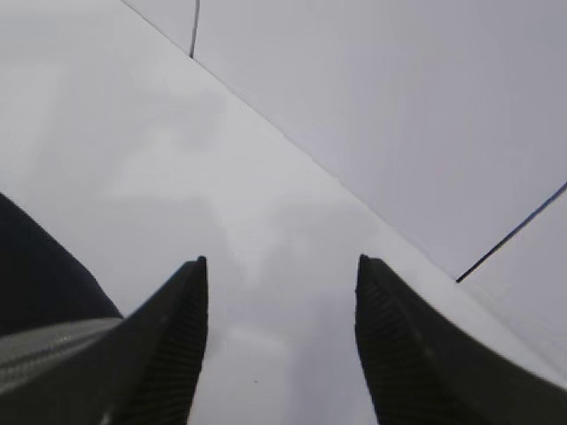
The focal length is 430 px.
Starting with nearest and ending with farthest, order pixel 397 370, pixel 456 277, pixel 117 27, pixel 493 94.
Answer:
pixel 397 370 < pixel 493 94 < pixel 456 277 < pixel 117 27

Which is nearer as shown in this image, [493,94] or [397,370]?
[397,370]

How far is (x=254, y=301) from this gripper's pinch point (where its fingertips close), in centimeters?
24.0

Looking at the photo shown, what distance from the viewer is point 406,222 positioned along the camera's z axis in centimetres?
43.4

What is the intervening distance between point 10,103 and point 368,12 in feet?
1.145

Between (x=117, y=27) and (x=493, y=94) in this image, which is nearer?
(x=493, y=94)

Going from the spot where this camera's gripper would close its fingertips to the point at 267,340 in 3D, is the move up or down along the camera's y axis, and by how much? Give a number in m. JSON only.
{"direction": "down", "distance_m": 0.085}

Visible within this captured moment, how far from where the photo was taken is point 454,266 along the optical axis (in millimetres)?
418

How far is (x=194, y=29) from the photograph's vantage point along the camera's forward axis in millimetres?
532

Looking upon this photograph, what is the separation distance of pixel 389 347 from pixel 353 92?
346mm

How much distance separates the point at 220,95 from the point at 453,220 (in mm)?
298

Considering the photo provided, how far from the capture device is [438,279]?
415 millimetres

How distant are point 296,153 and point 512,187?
0.725 feet

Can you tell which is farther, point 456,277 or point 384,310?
point 456,277

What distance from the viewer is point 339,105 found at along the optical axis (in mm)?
428

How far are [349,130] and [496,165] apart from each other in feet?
0.461

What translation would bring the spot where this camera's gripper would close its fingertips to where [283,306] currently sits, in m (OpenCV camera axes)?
(0.000, 0.065, 0.235)

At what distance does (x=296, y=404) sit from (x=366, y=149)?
0.239 meters

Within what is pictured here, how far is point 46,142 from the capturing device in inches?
16.01

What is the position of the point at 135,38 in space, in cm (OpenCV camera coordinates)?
(-19.1, -20.0, 55.6)

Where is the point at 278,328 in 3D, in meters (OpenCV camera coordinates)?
(-0.005, 0.104, 0.343)

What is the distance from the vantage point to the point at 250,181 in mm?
438

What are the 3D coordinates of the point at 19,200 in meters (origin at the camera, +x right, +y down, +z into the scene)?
(-0.219, 0.004, 0.362)

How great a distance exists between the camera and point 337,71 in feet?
1.351

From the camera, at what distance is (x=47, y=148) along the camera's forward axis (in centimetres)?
40.2

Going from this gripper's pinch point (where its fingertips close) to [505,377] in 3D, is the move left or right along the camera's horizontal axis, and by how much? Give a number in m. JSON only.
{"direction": "right", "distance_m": 0.035}

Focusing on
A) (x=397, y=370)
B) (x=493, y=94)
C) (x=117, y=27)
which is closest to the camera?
(x=397, y=370)
